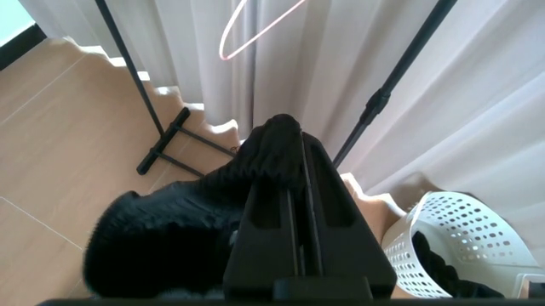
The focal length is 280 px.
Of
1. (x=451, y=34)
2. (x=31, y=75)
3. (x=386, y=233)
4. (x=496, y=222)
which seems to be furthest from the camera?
(x=31, y=75)

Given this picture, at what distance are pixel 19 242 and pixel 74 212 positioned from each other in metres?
0.216

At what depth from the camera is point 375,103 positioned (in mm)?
531

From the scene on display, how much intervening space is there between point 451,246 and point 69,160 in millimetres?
1786

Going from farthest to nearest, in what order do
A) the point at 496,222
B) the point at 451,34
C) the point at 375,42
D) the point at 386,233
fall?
the point at 386,233 > the point at 496,222 > the point at 375,42 > the point at 451,34

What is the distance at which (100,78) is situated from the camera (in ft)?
4.970

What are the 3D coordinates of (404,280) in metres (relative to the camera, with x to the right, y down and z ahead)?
(0.515, 0.489, 1.054)

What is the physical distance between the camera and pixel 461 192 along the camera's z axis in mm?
1007

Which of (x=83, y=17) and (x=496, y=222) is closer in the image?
(x=496, y=222)

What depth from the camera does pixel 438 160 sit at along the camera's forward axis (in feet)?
3.037

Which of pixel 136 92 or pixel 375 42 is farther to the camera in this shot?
pixel 136 92

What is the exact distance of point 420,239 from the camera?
1.213 metres

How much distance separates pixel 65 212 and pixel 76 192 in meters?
0.094

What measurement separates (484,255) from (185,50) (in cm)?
142.3

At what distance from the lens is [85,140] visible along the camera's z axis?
1336 millimetres

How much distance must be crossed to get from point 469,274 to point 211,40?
4.423 ft

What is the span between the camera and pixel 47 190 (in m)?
1.210

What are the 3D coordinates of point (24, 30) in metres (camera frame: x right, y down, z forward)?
(-1.350, -0.675, 1.493)

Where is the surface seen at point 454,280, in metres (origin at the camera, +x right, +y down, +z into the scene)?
(0.711, 0.496, 1.058)

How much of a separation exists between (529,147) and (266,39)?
0.742 metres

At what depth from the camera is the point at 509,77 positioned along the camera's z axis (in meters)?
0.570

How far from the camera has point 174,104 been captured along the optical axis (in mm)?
1479

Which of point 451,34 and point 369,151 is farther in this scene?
point 369,151
